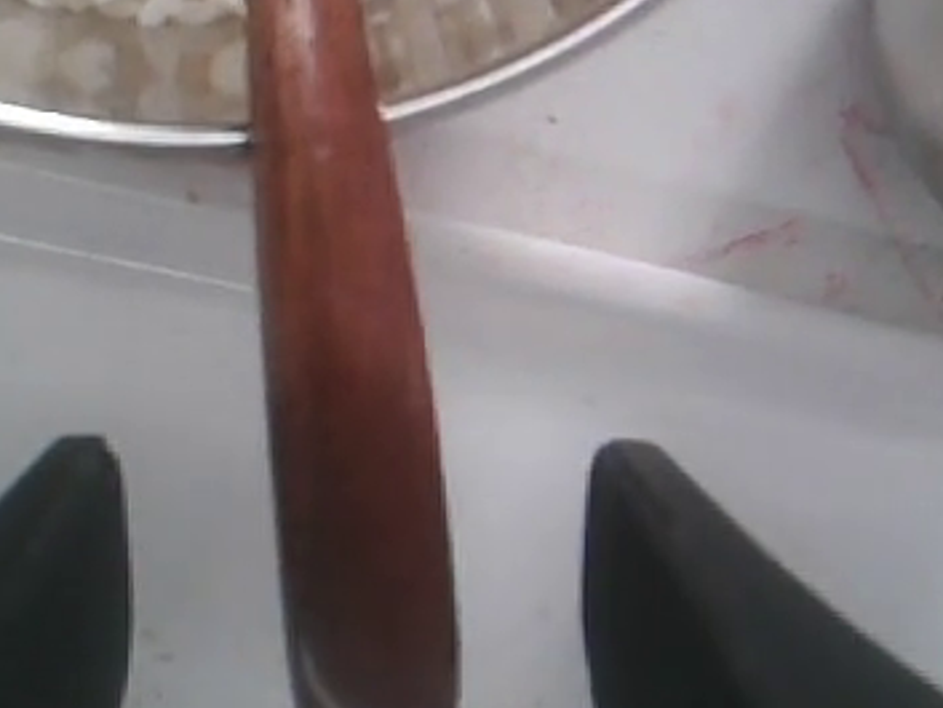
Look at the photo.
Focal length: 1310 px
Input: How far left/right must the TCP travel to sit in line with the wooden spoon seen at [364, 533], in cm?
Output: 0.1 cm to the right
